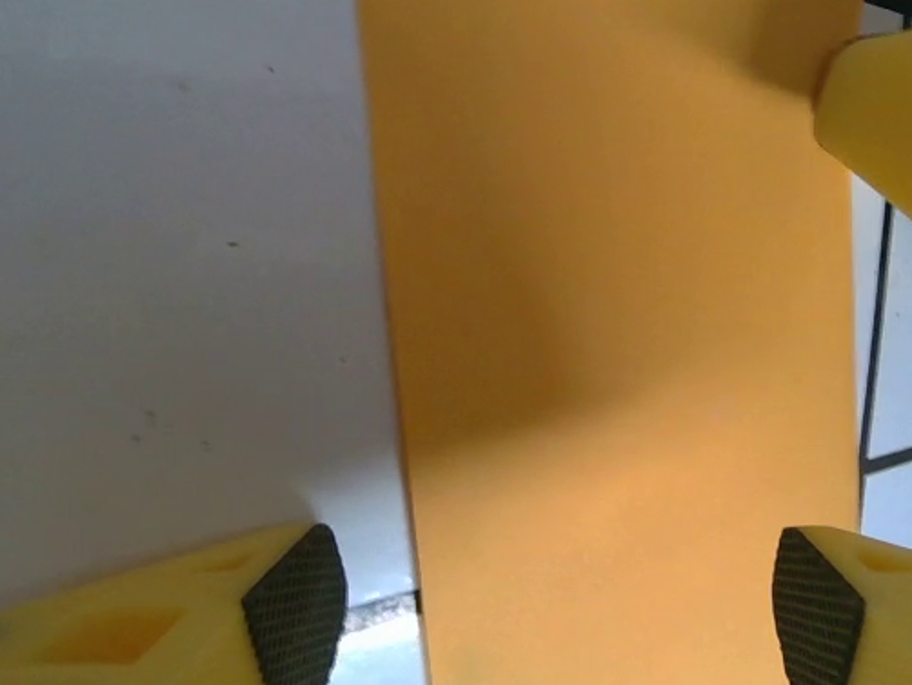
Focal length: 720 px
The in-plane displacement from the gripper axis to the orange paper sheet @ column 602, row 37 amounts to 7 millimeters right and 59 millimeters up.
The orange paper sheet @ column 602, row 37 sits 74 millimeters from the gripper's fingertips.
